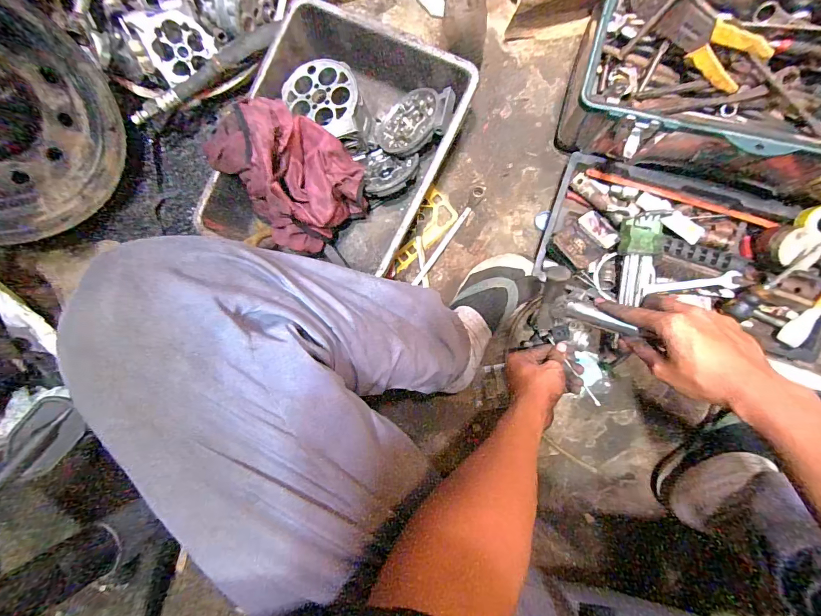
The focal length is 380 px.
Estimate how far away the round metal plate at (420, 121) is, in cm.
60.5
